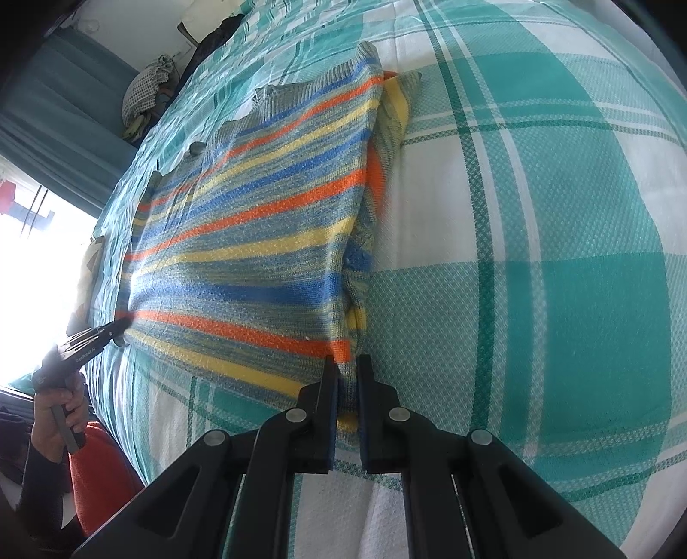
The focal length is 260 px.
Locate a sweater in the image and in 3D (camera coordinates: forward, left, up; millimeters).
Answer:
(258, 258), at (147, 52, 22)

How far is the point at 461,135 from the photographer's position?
11.4 centimetres

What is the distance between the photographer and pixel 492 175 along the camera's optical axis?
101 mm

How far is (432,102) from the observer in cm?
12.8

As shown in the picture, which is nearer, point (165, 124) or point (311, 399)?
point (311, 399)

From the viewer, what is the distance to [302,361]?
11.8cm

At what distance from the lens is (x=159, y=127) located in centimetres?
79.5

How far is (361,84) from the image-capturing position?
0.470ft

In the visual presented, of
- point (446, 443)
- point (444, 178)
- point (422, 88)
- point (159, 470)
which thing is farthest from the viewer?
point (159, 470)

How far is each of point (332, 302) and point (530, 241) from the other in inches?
3.52

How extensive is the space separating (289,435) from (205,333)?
12.1cm

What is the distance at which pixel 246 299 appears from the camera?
0.14 meters

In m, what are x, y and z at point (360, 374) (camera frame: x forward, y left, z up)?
(0.098, -0.005, -0.030)

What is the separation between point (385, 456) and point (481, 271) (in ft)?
0.25

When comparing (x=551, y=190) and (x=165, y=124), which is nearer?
(x=551, y=190)

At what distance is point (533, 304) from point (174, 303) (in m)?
0.24

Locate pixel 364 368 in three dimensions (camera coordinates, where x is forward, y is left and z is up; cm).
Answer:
(10.1, -0.7, -2.8)

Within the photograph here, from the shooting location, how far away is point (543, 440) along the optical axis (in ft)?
0.22
